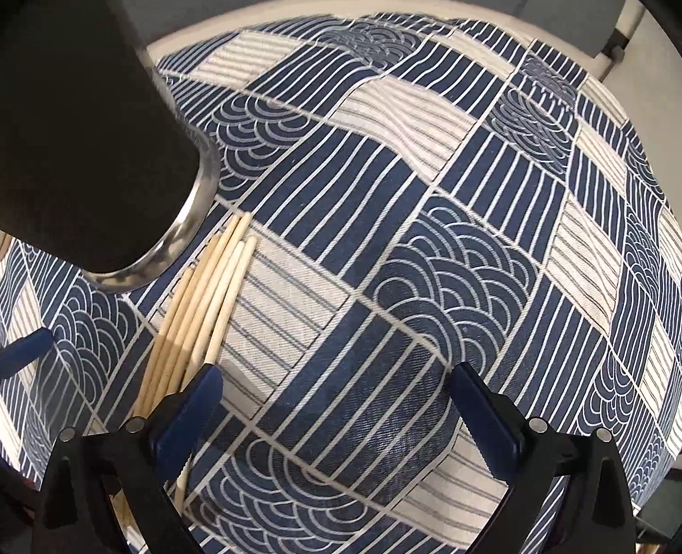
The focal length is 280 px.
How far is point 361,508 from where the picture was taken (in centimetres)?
9.7

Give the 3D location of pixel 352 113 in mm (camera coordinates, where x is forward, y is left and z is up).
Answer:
(149, -8, 100)

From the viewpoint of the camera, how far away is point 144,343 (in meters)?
0.115

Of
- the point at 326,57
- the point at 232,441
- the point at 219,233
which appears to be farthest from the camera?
the point at 326,57

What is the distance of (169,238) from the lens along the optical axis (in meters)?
0.120

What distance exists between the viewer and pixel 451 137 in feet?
0.481

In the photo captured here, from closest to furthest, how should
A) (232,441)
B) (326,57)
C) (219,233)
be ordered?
(232,441) < (219,233) < (326,57)

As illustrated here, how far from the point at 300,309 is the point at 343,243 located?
0.036 metres

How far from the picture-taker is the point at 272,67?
165 millimetres

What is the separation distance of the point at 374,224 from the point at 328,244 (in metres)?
0.024

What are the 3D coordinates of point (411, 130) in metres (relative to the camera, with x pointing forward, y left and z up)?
(0.147, -0.042, 0.087)

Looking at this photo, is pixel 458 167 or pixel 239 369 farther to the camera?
pixel 458 167

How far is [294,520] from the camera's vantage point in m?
0.094

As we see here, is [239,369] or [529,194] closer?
[239,369]

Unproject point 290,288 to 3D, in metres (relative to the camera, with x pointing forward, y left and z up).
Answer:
(0.123, 0.022, -0.005)

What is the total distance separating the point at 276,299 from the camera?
0.122 metres

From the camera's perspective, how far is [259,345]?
116 mm

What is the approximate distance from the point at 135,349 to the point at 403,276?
0.141 m

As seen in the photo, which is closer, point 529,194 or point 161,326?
point 161,326

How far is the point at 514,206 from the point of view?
136mm

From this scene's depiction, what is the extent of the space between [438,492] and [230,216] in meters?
0.172

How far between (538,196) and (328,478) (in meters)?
0.195

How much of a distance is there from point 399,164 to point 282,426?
0.141 meters
